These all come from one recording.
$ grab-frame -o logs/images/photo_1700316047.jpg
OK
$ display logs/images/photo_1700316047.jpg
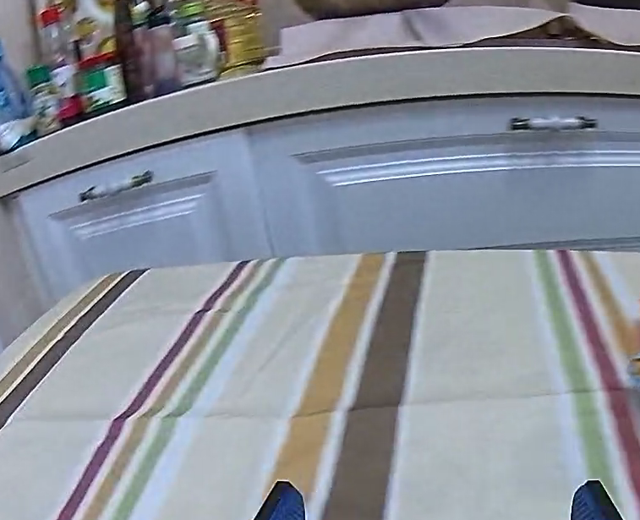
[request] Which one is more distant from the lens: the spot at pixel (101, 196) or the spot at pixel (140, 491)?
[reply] It would be the spot at pixel (101, 196).
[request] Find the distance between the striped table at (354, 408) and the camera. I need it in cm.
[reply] Approximately 28.6cm.
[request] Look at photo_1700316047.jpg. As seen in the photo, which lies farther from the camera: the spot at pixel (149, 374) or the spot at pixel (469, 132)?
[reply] The spot at pixel (469, 132) sits farther back.
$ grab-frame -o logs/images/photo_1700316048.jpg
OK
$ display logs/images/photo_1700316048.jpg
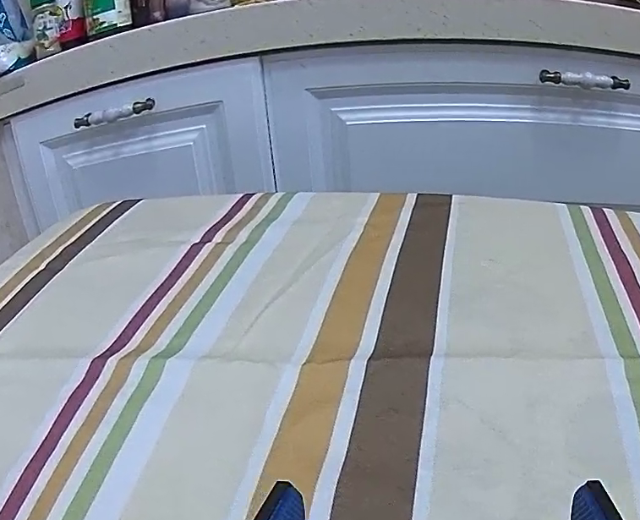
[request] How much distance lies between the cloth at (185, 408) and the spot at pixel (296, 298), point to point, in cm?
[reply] Roughly 10.1cm in a straight line.
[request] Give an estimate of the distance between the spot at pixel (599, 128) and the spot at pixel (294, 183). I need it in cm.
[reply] The distance is about 40.3cm.
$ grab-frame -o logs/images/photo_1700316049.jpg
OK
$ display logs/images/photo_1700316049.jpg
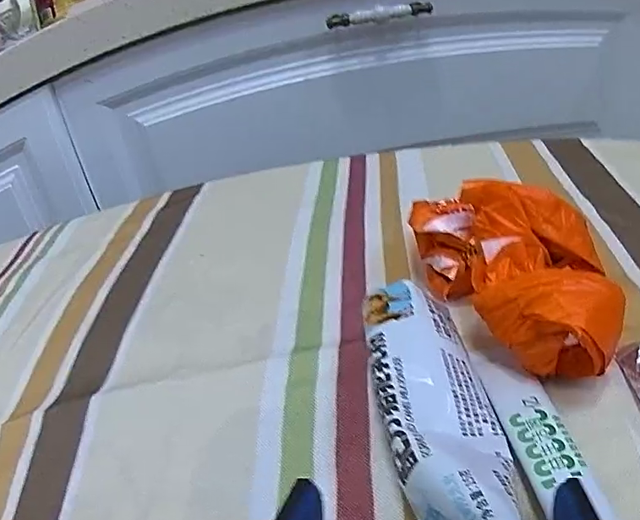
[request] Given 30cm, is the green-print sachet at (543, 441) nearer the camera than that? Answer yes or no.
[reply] Yes
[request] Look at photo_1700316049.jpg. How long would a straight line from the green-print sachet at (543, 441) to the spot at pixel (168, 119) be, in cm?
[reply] Around 57.2cm, point to point.
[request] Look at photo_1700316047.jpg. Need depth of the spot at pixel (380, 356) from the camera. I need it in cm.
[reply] Depth: 33.0cm.
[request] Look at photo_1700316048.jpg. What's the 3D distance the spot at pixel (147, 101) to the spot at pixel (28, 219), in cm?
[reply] Roughly 28.5cm.
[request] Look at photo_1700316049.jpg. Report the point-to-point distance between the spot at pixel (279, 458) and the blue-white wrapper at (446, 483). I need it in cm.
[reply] That's roughly 7.2cm.
